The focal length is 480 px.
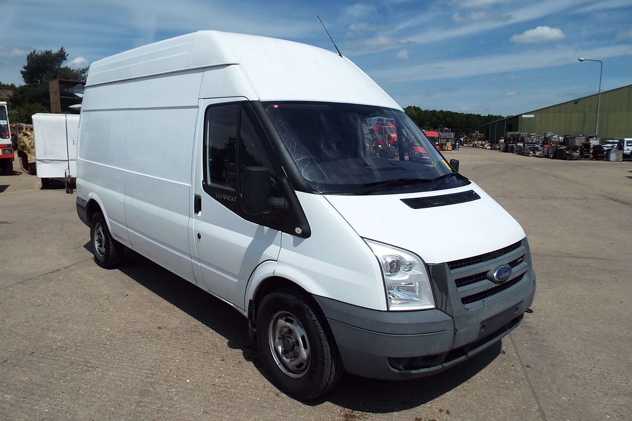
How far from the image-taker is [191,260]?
4.43 meters

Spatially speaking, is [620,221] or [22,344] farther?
[620,221]

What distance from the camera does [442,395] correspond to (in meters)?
3.60

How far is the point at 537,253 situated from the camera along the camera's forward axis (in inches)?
303

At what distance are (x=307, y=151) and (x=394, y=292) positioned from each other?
1.21m

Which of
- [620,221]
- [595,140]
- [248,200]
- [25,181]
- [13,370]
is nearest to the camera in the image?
[248,200]

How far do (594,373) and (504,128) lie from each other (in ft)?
262

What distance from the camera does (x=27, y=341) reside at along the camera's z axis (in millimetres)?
4410

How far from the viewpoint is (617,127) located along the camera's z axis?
182 feet

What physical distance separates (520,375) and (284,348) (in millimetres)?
1939

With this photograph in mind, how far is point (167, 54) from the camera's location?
471 cm

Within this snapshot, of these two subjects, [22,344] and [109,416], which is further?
[22,344]

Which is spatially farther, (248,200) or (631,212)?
(631,212)

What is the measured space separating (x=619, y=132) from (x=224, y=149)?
2480 inches

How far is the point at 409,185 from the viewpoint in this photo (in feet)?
12.1

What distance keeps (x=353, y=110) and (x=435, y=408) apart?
2.40 m

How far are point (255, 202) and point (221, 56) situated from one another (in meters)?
1.43

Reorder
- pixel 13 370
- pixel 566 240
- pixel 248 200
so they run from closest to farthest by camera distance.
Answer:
pixel 248 200 → pixel 13 370 → pixel 566 240

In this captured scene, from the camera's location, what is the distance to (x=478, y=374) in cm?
390

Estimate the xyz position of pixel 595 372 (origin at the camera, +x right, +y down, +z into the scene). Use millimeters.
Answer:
(2285, 1329, 3955)

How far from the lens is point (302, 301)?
3.26 metres

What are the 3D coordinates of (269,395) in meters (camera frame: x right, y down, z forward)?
(-0.35, 1.37, 3.57)

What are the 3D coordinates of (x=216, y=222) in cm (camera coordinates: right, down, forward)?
(-82, 10, 398)
